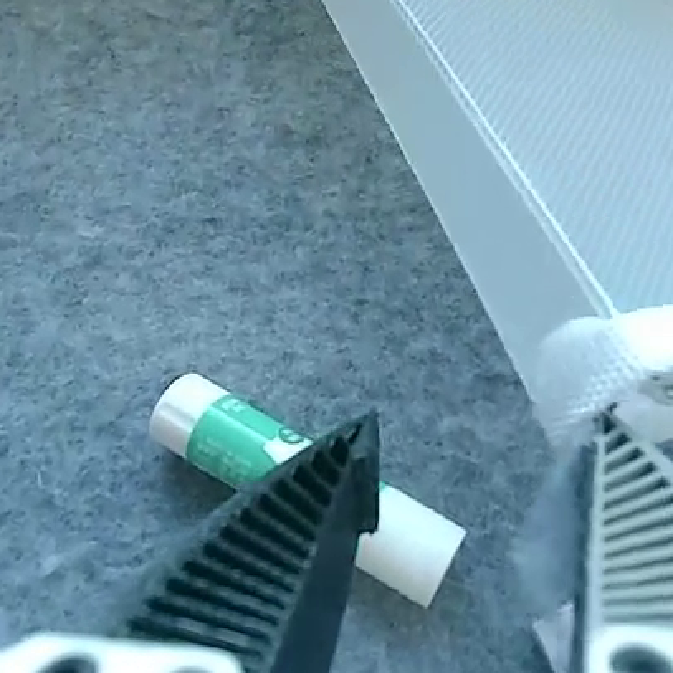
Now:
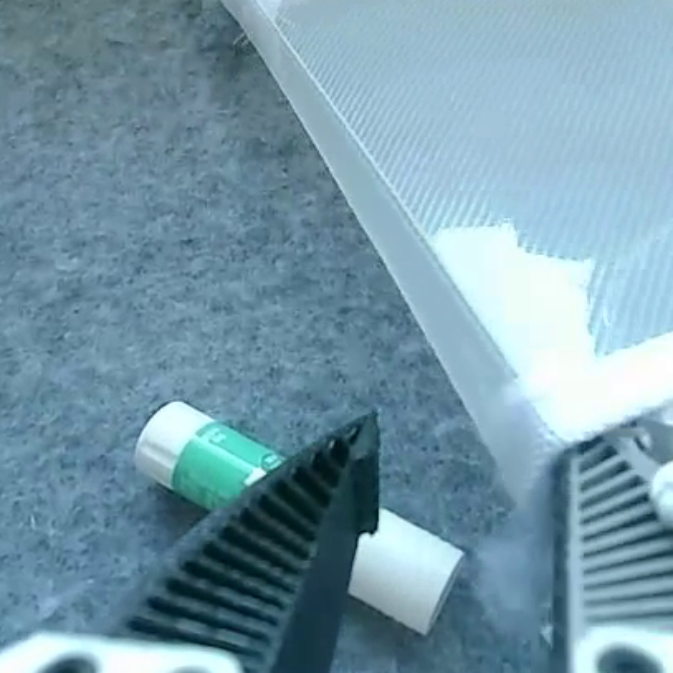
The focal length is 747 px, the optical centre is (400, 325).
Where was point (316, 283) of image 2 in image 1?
[334, 273]
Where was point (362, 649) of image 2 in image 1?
[354, 629]
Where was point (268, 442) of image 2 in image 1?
[280, 420]
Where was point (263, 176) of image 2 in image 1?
[290, 163]
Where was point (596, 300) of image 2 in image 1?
moved
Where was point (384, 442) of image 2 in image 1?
[387, 437]
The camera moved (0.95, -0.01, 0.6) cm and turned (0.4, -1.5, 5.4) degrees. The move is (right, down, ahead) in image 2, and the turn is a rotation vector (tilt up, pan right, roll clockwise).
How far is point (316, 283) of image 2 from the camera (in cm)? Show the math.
Same point in image 1: (334, 273)
Lens distortion: small
Without the rotation = (334, 273) rotated by (-0.4, 1.5, -5.4) degrees = (349, 284)
Shift in x = 349 - 316 = 33 px
Pixels from centre = 349 - 400 = -51 px
Depth = (focal length * move right - pixels from centre * move ahead) / shift = (747 * 0.95 - (-51) * 0.6) / 33 = (709.65 - (-30.6)) / 33 = 740.25 / 33 = 22.4 cm
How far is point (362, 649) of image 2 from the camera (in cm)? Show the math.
Same point in image 1: (354, 629)
Lens distortion: small
Without the rotation = (354, 629) rotated by (-0.4, 1.5, -5.4) degrees = (403, 637)
Shift in x = 403 - 362 = 41 px
Pixels from centre = 403 - 400 = 3 px
Depth = (focal length * move right - pixels from centre * move ahead) / shift = (747 * 0.95 - 3 * 0.6) / 41 = (709.65 - 1.8) / 41 = 707.85 / 41 = 17.3 cm
